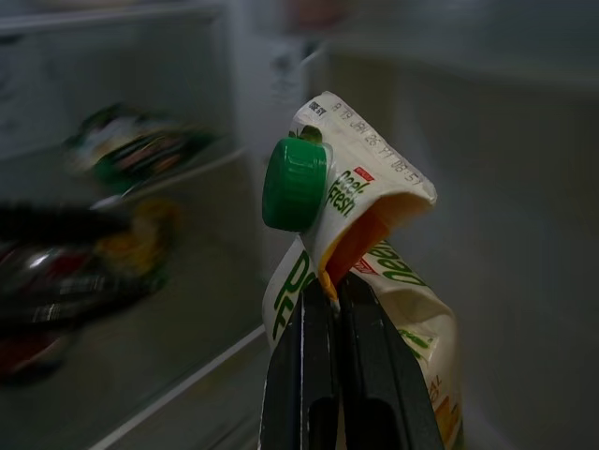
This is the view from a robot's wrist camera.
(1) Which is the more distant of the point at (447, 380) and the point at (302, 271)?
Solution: The point at (302, 271)
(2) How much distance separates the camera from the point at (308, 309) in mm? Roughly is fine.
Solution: 85 mm
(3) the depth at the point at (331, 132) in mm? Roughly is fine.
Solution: 112 mm
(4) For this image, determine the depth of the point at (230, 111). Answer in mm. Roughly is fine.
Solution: 438 mm
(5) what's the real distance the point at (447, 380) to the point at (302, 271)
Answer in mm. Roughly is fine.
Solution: 50 mm
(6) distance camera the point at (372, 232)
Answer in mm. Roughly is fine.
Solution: 93 mm
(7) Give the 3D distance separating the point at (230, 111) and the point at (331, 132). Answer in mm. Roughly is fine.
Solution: 352 mm
